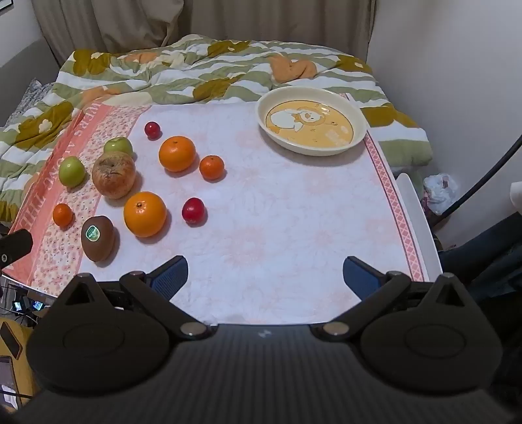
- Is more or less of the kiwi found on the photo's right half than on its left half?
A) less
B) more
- A) less
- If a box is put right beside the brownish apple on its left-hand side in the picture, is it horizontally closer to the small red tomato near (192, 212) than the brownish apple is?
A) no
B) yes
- A) no
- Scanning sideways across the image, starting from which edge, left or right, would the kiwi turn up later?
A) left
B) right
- B) right
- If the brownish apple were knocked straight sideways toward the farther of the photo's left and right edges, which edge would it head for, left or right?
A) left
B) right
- B) right
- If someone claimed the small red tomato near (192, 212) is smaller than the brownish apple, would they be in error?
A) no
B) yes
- A) no
